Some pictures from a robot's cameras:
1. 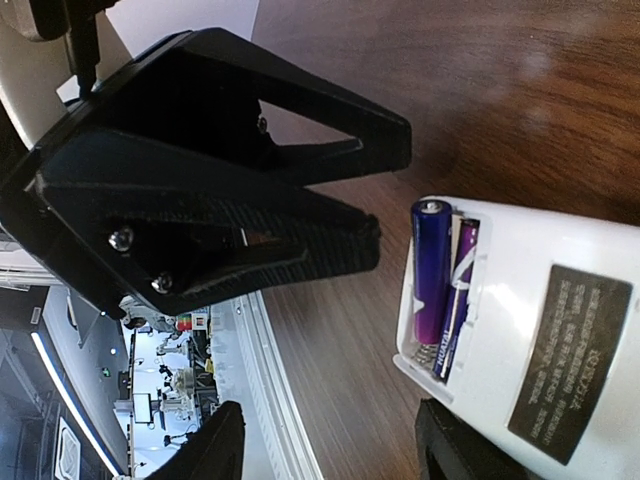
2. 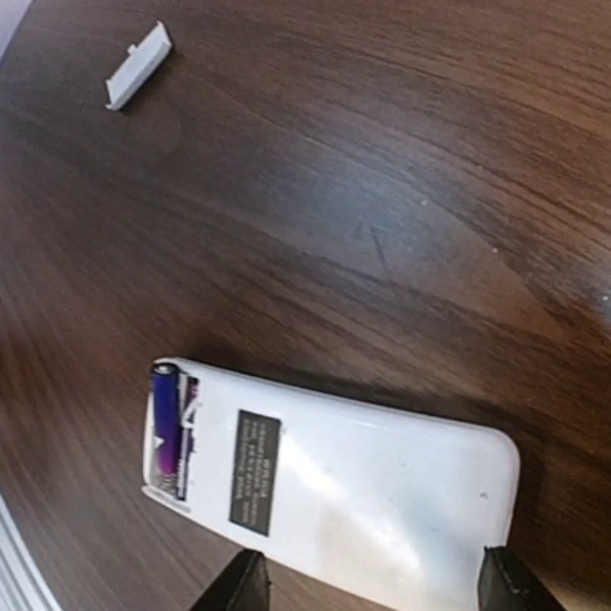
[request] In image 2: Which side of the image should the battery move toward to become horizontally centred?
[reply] Right.
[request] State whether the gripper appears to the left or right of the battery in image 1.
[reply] Left.
